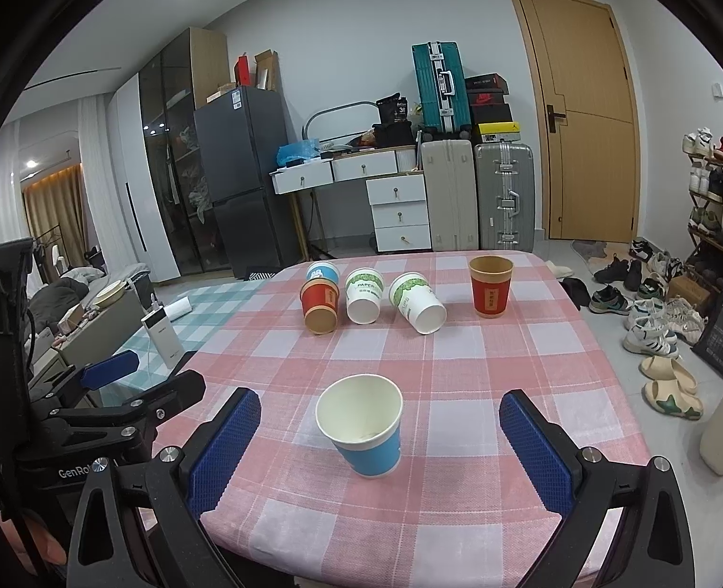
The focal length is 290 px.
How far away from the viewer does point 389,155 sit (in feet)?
5.291

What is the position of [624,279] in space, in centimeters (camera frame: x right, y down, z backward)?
(159.3, -12.0, -123.6)

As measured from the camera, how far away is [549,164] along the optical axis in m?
1.780

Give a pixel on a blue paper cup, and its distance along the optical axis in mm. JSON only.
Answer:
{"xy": [362, 423], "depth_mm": 267}

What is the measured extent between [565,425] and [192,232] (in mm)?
2836

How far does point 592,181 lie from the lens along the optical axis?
171.6 centimetres

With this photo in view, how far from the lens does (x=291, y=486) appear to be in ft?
0.791

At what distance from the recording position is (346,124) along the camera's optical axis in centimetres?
195.3

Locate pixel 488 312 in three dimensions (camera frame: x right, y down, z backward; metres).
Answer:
(0.201, 0.027, -0.434)

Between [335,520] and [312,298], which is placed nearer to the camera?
[335,520]

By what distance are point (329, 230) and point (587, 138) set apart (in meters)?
2.362

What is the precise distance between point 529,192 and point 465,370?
1568 mm

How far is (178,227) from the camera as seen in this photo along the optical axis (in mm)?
2319

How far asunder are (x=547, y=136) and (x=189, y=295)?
8.415ft

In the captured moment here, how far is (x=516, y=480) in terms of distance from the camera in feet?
0.655

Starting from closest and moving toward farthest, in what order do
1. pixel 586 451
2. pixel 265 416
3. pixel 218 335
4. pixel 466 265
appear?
pixel 586 451
pixel 265 416
pixel 218 335
pixel 466 265

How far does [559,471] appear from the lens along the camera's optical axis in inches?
2.19

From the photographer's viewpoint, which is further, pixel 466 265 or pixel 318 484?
pixel 466 265
